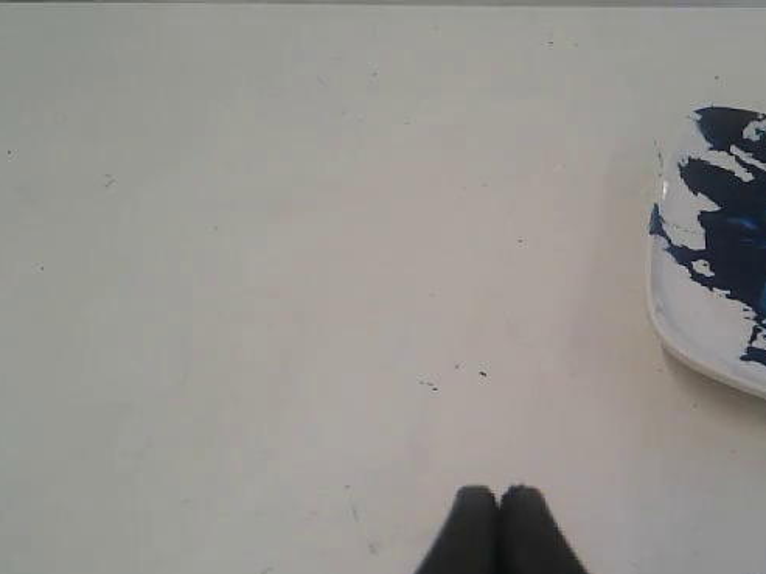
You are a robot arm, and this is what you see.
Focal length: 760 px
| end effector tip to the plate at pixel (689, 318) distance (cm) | 23.7 |
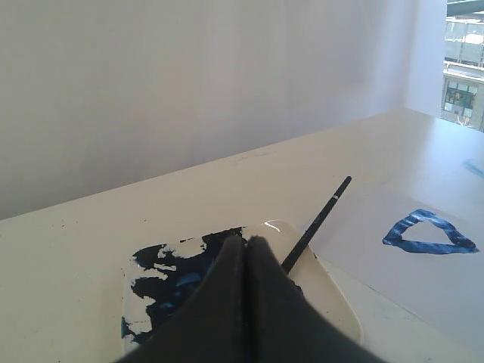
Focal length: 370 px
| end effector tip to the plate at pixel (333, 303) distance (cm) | 33.2 |
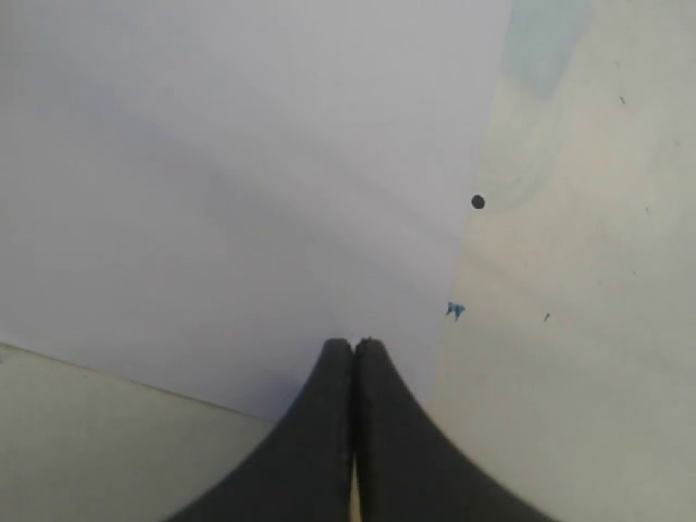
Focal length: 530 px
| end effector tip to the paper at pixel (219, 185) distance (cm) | 5.5 |
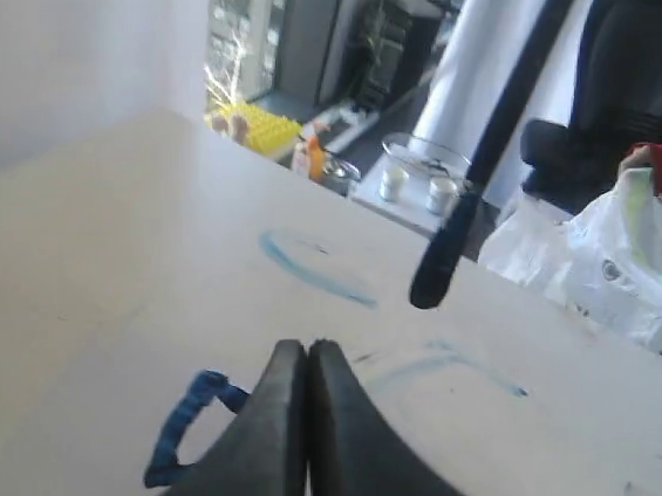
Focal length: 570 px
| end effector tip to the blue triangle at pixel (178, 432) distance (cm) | 37.5 |
